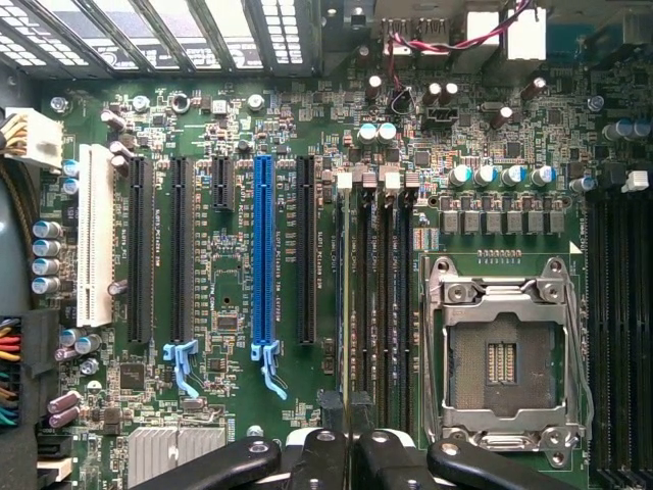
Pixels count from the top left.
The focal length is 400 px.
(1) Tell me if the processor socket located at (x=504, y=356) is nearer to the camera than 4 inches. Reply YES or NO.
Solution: NO
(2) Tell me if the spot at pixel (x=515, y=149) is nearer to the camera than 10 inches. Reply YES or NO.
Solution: YES
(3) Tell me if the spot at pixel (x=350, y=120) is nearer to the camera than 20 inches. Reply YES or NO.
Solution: YES
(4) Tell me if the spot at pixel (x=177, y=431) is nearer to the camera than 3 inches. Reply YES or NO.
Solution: NO
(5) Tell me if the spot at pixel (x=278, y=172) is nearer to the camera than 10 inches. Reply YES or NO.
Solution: YES
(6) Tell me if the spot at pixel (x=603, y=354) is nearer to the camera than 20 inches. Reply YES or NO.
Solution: YES
